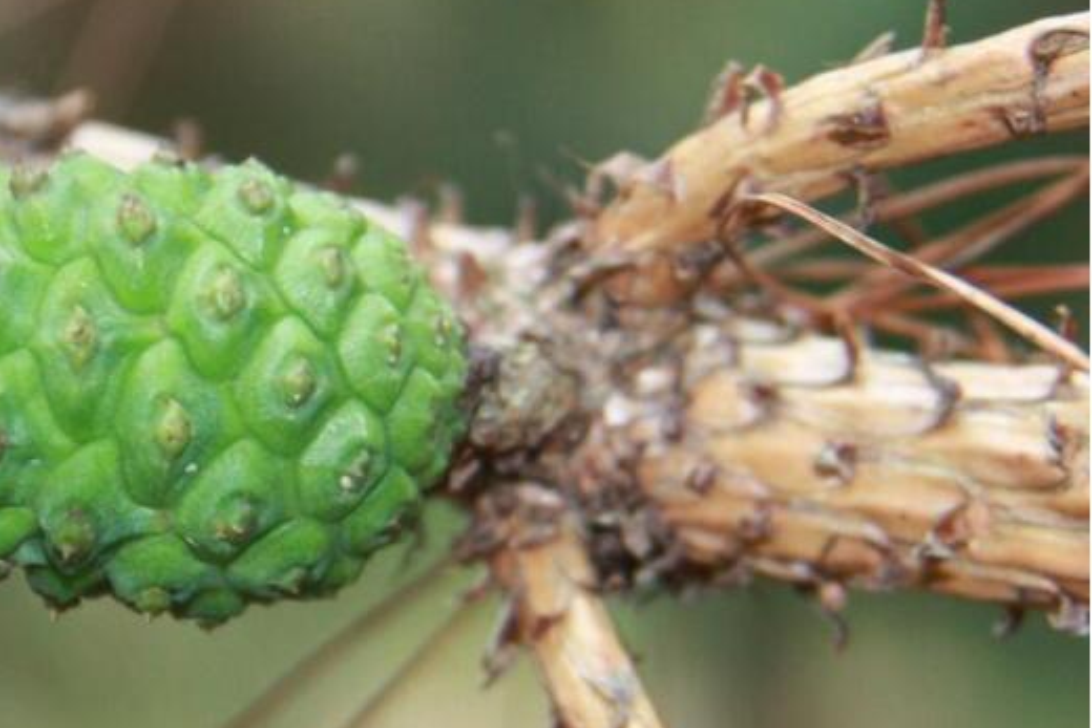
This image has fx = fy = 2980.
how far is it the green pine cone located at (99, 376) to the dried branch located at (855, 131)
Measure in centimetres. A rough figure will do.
Roughly 6cm.
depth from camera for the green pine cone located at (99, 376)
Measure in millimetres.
198mm.
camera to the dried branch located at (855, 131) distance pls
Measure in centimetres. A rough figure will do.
Depth: 21cm.
